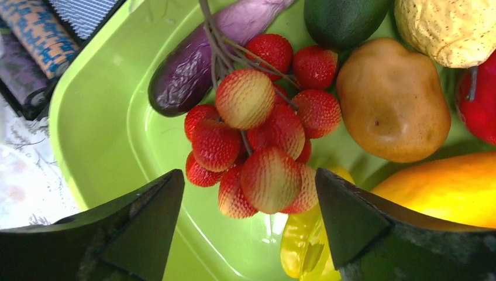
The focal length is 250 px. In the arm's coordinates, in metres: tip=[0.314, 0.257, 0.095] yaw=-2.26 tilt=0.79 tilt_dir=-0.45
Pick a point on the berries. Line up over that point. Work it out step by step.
Berries: pixel (263, 134)
Spot straight below the gripper: (249, 174)
Gap right in the picture ≈ 0.006 m
Gap up in the picture ≈ 0.021 m
Picture right, in the arm's axes = (cos(yaw), sin(yaw)) = (cos(-2.26), sin(-2.26)) = (-0.636, -0.772)
Picture up, in the arm's axes = (-sin(yaw), cos(yaw)) = (0.772, -0.636)
Move = gap right × picture right + gap up × picture up = 0.006 × (-0.636, -0.772) + 0.021 × (0.772, -0.636) = (0.012, -0.018) m
Goal = tip + move = (0.314, 0.257) + (0.012, -0.018) = (0.326, 0.239) m
Distance to move = √(0.012² + (-0.018)²) = 0.022 m
Already lined up (within 0.02 m)? 0.022 ≥ 0.02, so no
